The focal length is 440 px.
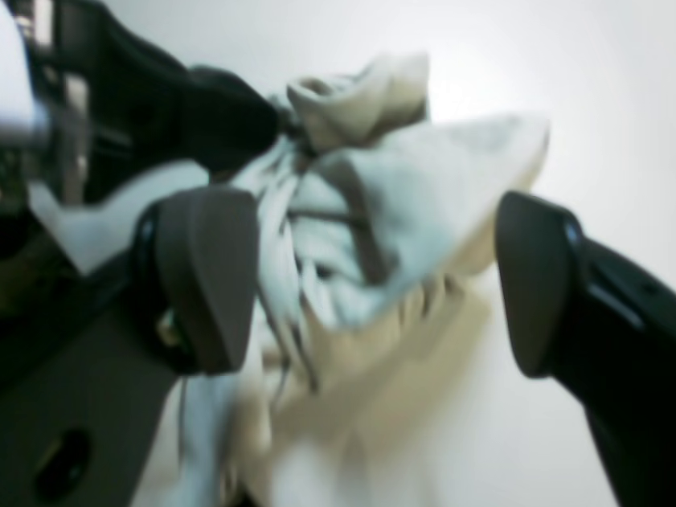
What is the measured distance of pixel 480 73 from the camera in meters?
0.255

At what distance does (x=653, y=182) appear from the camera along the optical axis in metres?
0.226

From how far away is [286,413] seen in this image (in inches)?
9.04

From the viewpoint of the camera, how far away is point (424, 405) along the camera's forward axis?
0.223m

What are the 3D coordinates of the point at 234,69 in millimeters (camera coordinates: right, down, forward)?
(-63, -113, 277)

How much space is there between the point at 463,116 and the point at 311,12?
0.386 ft

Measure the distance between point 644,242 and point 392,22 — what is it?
194 mm

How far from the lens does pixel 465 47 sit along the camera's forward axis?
259 mm

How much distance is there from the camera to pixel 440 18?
266 millimetres

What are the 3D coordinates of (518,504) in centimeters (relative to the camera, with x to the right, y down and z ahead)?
(8.7, 12.1, 20.4)

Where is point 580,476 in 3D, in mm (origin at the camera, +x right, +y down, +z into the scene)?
(117, 108, 202)

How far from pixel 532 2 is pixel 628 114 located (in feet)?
0.297

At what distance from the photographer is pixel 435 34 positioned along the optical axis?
0.264 metres

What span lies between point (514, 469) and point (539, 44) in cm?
23.8

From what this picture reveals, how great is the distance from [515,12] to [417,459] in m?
0.263

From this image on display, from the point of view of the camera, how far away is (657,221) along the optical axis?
221mm

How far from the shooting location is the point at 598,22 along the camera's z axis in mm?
251

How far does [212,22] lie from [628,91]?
0.257 meters
